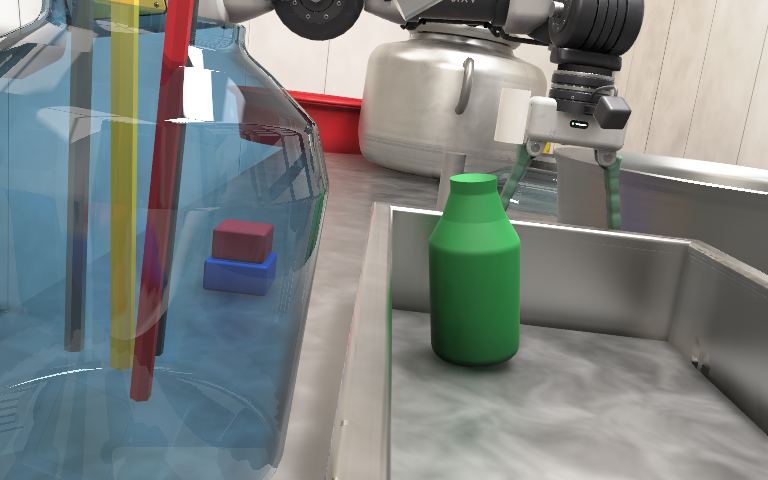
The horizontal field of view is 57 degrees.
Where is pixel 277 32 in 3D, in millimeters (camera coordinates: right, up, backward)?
(-398, 776, -2638)

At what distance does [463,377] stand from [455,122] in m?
1.062

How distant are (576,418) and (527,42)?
481 millimetres

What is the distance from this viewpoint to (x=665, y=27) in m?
2.202

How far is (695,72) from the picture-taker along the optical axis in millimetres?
1943

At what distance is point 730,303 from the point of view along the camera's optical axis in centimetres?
57.4

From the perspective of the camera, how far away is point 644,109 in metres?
2.299

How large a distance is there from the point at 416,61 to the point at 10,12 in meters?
0.937

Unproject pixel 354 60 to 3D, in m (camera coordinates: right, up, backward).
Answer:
(-0.111, 0.676, -2.657)

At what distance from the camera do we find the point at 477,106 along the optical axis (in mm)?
1529

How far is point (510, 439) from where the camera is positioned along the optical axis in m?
0.449

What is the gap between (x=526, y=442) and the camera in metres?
0.448

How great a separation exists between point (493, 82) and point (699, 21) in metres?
0.815

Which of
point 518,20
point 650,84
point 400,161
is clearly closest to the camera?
point 518,20

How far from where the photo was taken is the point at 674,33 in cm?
212.4

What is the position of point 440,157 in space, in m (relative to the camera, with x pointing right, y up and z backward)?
(0.124, 0.182, -1.554)

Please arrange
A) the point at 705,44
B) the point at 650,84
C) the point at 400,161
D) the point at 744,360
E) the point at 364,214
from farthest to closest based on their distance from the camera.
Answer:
the point at 650,84, the point at 705,44, the point at 400,161, the point at 364,214, the point at 744,360

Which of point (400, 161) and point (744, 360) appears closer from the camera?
point (744, 360)

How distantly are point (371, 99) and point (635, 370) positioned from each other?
1157mm

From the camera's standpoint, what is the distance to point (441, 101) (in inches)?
60.17

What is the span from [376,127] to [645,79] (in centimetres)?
115.7

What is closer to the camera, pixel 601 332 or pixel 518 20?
pixel 601 332

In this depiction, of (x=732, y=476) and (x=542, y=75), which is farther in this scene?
(x=542, y=75)
